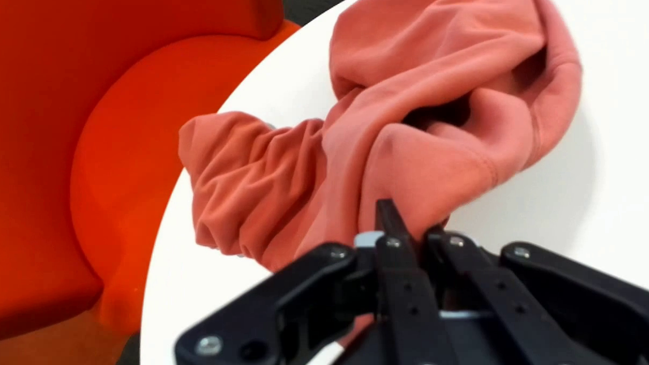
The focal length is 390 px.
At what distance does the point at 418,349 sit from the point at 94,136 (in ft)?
3.333

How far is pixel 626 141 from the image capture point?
18.27 inches

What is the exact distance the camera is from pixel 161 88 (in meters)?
0.909

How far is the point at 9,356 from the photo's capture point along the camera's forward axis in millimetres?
1139

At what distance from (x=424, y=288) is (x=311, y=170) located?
1.164 ft

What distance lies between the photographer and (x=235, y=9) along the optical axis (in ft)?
2.672

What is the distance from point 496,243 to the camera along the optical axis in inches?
17.93

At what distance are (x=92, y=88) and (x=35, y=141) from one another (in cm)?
16.8

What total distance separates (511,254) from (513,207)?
38.9 centimetres

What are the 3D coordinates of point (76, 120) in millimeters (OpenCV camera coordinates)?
(-567, -141, 908)

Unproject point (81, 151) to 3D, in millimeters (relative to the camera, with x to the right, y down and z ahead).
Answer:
(-561, -72, 916)

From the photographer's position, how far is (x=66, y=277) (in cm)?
79.1

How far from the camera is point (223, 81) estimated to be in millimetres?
874

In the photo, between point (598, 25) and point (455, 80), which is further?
point (598, 25)

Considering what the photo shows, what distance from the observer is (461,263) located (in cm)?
11.5

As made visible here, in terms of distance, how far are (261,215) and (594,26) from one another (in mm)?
489

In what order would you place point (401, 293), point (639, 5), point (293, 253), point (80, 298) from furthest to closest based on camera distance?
point (80, 298) → point (639, 5) → point (293, 253) → point (401, 293)

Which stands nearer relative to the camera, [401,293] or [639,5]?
[401,293]

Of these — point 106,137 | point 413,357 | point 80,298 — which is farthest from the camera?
point 106,137

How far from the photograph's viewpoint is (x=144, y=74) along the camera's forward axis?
928 mm

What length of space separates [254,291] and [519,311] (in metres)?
0.064

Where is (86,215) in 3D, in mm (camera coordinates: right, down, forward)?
(-524, 72, 874)

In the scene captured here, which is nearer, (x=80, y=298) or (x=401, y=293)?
(x=401, y=293)
